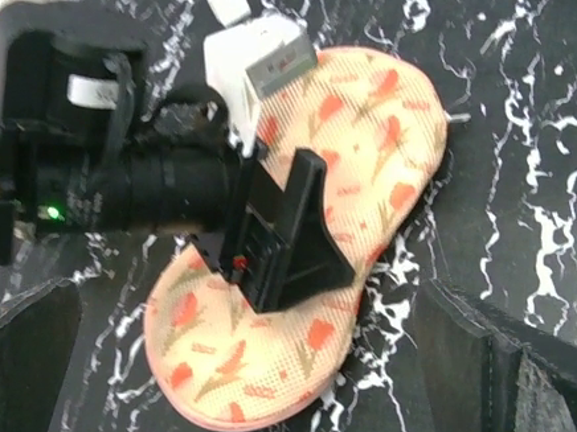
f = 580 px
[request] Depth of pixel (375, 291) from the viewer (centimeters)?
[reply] 42.2 cm
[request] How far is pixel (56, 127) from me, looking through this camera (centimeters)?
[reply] 27.1 cm
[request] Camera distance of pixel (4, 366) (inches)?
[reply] 4.1 in
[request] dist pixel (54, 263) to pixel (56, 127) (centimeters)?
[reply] 38.7 cm
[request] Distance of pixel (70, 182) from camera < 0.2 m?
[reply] No
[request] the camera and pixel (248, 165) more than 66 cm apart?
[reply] No
